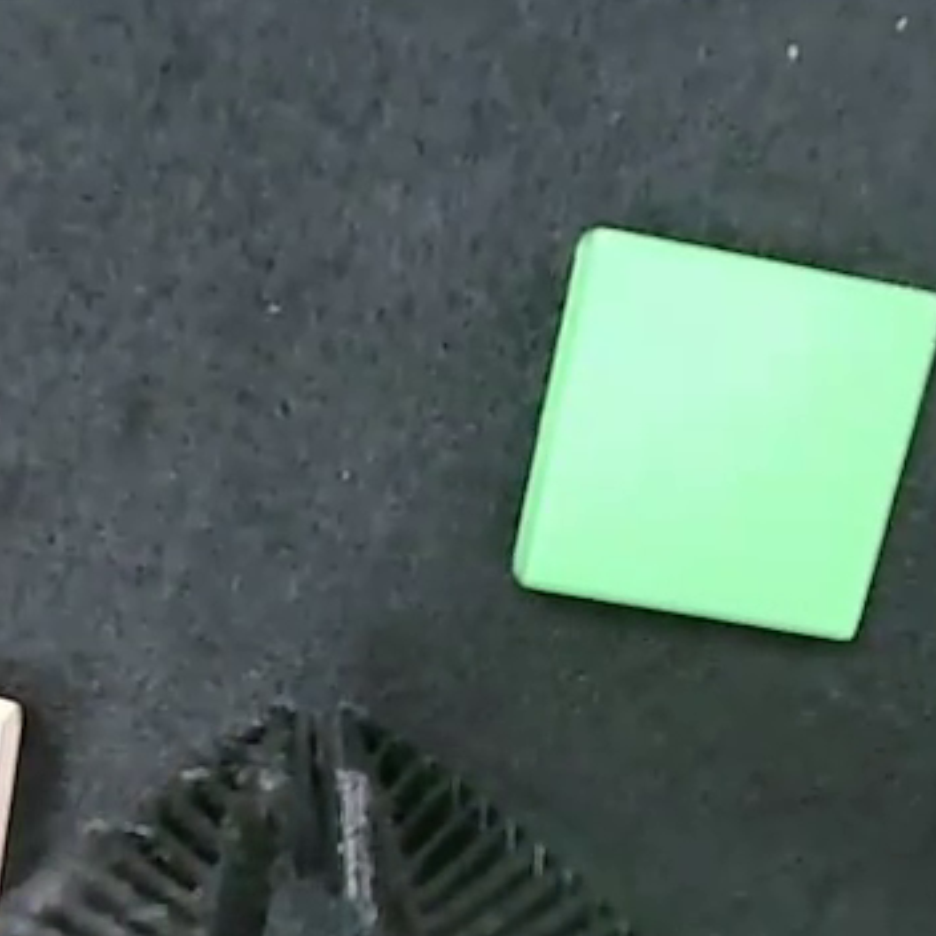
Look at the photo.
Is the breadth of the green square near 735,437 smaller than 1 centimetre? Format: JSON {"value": false}
